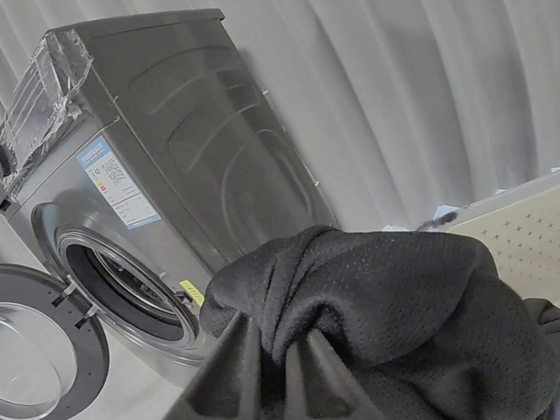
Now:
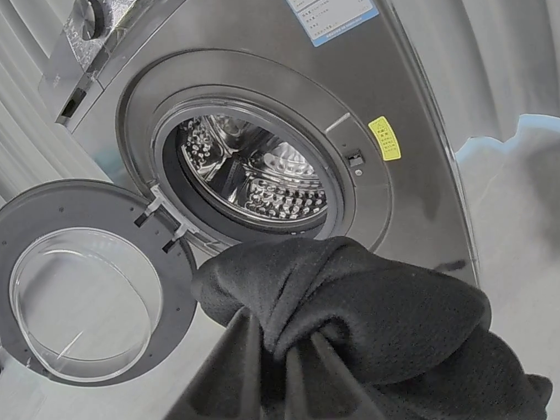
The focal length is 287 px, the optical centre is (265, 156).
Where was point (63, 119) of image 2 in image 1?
[0, 211]
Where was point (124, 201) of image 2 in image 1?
[44, 286]
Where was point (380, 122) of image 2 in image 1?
[187, 283]
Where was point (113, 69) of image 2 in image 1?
[24, 196]
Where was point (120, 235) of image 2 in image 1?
[41, 312]
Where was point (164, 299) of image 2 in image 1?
[78, 364]
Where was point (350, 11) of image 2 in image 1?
[142, 213]
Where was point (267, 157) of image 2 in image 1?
hidden
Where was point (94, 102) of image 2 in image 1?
[16, 211]
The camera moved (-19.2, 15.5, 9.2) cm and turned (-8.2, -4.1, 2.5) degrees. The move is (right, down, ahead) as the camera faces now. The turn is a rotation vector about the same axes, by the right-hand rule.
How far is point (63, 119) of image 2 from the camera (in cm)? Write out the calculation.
Match in image 1: (0, 211)
Lens distortion: too large to triangulate
Estimated depth: about 50.6 cm
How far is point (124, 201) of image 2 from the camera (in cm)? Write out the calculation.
Match in image 1: (44, 286)
Lens distortion: too large to triangulate
Estimated depth: about 50.2 cm
